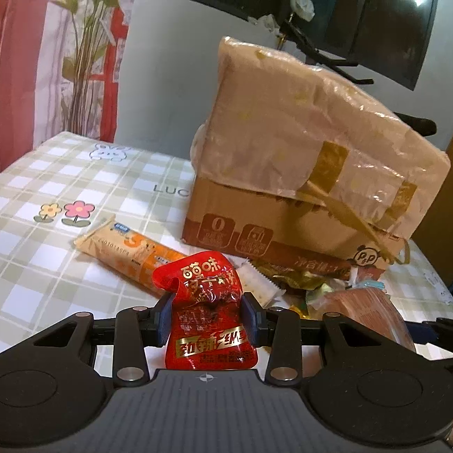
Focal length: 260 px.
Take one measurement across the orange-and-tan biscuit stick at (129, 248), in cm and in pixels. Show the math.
Real size ~ 4.3 cm
Opposite edges: (117, 271), (138, 233)
Size in pixels = sqrt((138 - 117)**2 + (271 - 233)**2) = 43 px
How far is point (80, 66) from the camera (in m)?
0.47
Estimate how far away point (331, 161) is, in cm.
22.1
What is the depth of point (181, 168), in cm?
46.1
